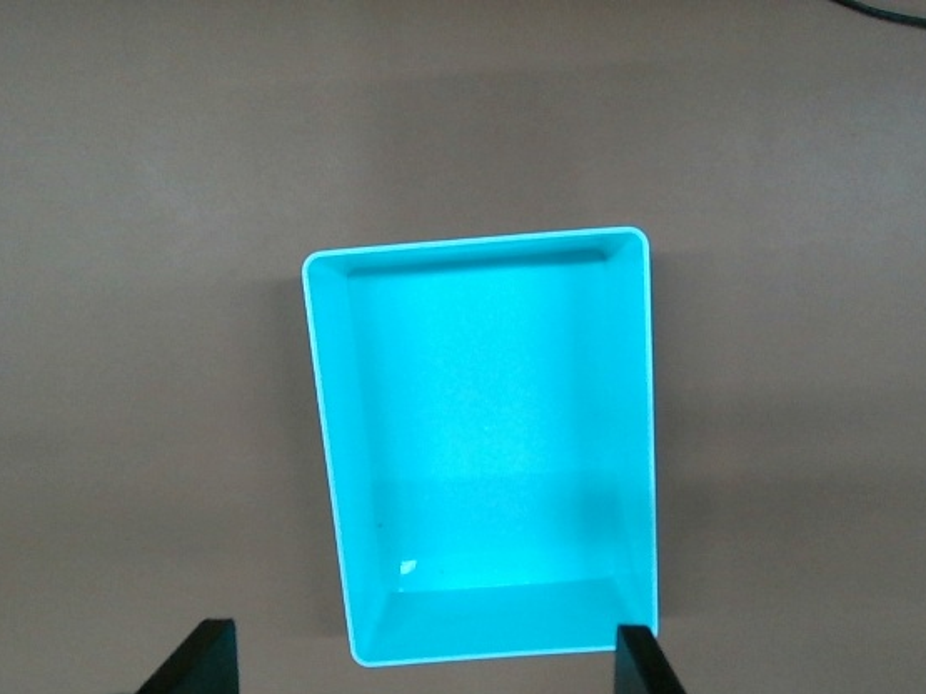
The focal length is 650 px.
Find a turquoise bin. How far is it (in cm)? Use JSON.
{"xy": [483, 366], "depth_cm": 55.2}
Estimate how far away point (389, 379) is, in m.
0.554
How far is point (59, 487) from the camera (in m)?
0.585
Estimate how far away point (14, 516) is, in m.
0.591
